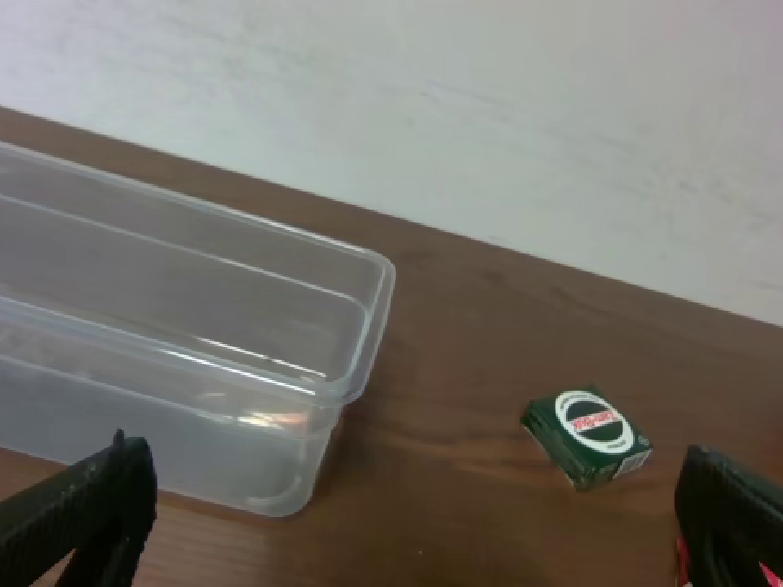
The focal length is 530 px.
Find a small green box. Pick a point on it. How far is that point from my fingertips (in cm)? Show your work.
Where the fingertips would meet: pixel (413, 485), depth ≈ 9.5 cm
Small green box: pixel (588, 437), depth ≈ 34.0 cm
Forward = object depth - fingertip depth = 34.0 - 9.5 = 24.5 cm
Right of the fingertips ≈ 11.2 cm
Down from the fingertips ≈ 6.0 cm
Distance = √(forward² + right² + down²) = √(24.5² + 11.2² + 6.0²) = 27.6 cm
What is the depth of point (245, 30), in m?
0.527
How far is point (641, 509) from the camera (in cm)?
33.5
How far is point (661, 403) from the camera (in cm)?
44.4
